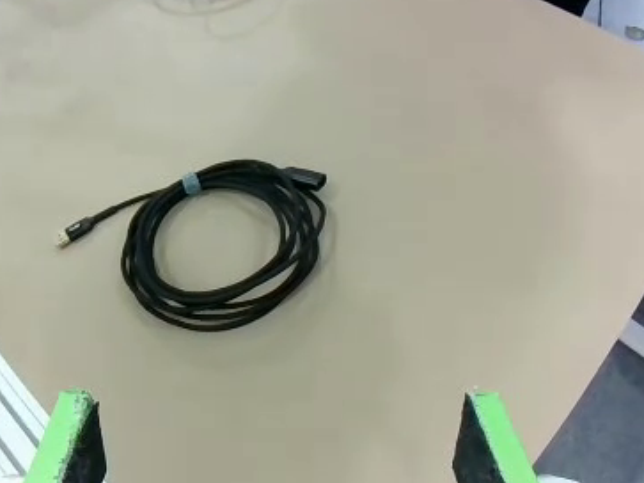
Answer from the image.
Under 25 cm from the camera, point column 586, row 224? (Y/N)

N.

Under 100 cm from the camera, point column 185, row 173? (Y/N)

Y.

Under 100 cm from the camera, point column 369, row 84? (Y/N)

Y.

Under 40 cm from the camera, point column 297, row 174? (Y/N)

N.

